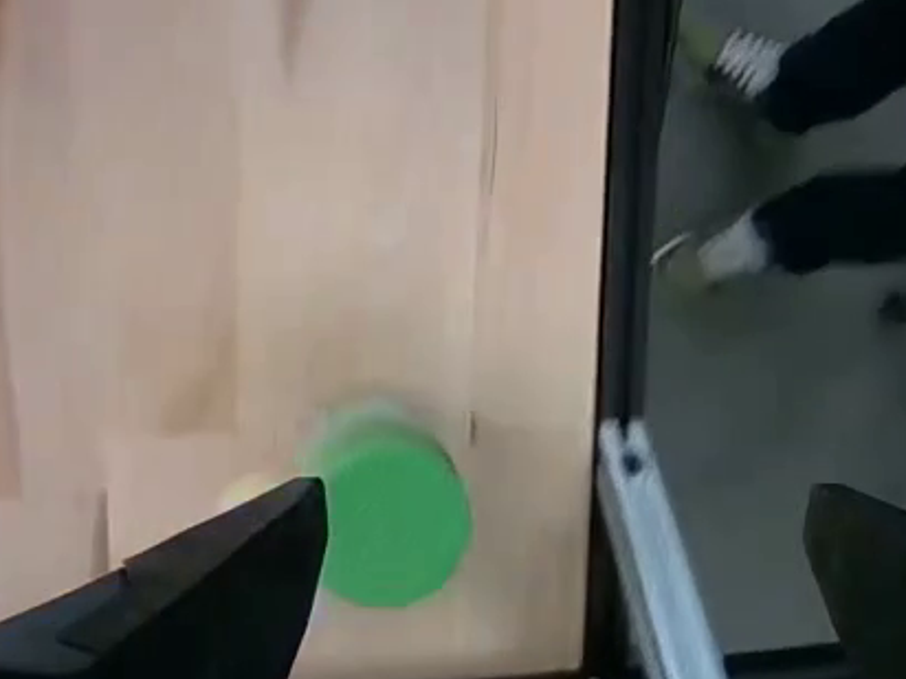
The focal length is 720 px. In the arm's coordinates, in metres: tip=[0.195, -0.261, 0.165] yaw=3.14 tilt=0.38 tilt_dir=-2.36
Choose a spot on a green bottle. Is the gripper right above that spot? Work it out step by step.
Green bottle: at (385, 508)
Going straight down, the gripper lands at: (419, 403)
Gap right in the picture ≈ -0.022 m
Gap up in the picture ≈ -0.019 m
Picture right, in the arm's axes = (cos(yaw), sin(yaw)) = (cos(3.14), sin(3.14)) = (-1.000, 0.002)
Picture up, in the arm's axes = (-sin(yaw), cos(yaw)) = (-0.002, -1.000)
Move = gap right * picture right + gap up * picture up = -0.022 * (-1.000, 0.002) + (-0.019) * (-0.002, -1.000) = (0.022, 0.019) m
New position = tip + move = (0.195, -0.261) + (0.022, 0.019) = (0.217, -0.242) m
Length of the move = sqrt(0.022^2 + 0.019^2) = 0.029 m
Lined up (within 0.02 m)? 0.029 >= 0.02, so no
